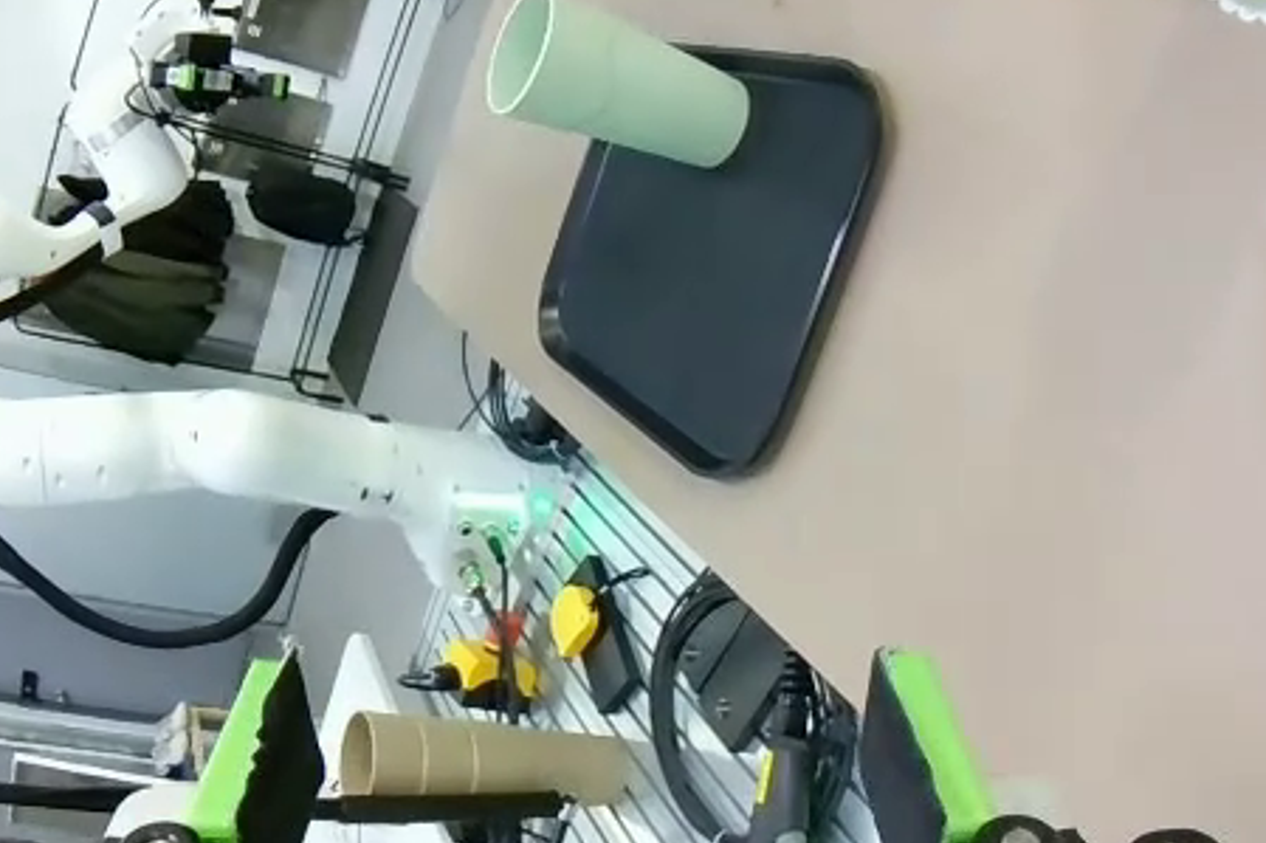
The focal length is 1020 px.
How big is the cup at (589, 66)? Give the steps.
True size ≈ 17.1 cm
Edge pixels: (498, 43), (748, 108)
Apparent size = sqrt((748 - 498)^2 + (108 - 43)^2) = 258 px
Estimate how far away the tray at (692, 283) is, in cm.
68.2
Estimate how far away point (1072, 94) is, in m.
0.425
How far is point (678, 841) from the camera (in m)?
0.800
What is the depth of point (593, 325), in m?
0.788
